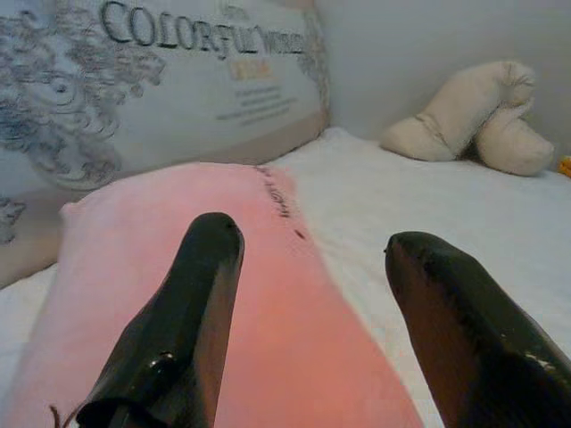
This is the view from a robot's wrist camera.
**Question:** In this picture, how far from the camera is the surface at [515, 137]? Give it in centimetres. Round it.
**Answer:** It's roughly 94 cm from the lens.

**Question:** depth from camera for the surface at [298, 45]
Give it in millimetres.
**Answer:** The surface at [298, 45] sits about 1019 mm away.

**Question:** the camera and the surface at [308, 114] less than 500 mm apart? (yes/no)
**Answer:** No.

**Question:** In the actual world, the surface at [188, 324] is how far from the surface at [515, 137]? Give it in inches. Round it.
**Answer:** Roughly 43 in.

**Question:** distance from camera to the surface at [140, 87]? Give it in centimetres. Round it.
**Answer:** 56 cm or so.

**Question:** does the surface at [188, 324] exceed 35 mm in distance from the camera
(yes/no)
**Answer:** Yes.

